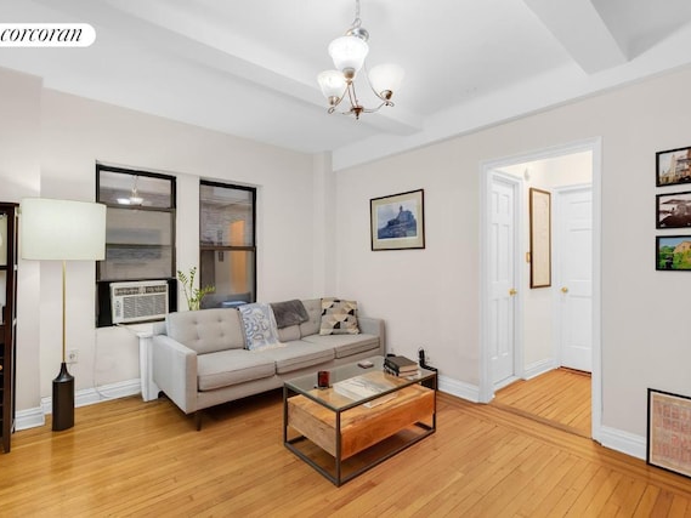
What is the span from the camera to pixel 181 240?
380cm

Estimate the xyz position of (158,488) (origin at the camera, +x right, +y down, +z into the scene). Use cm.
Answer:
(-107, 132, 214)

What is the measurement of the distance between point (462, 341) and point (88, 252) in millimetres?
3181

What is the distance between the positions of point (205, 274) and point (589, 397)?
402 centimetres

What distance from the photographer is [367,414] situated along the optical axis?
2392 mm

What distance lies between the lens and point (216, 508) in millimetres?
1963

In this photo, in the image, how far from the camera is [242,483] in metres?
2.18

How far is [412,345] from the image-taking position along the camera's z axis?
12.8 feet

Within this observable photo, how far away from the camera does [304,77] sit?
8.76ft

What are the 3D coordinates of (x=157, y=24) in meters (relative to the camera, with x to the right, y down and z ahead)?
(-1.01, -1.26, 2.00)

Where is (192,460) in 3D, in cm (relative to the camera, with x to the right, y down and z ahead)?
(-100, 132, 242)

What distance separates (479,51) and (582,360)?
11.6ft

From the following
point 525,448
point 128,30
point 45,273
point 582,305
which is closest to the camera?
point 128,30

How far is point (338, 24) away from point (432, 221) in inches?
80.0

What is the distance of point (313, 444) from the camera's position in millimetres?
2610

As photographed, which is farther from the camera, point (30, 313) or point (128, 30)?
point (30, 313)

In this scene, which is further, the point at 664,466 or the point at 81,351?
the point at 81,351

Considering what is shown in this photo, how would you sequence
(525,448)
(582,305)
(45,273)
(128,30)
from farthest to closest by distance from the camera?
(582,305) > (45,273) > (525,448) > (128,30)

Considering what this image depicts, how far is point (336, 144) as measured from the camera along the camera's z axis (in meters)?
4.50

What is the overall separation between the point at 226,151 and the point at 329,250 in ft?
5.52

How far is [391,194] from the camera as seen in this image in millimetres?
4077

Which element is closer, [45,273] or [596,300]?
[596,300]

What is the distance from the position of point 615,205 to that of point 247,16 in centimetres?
263
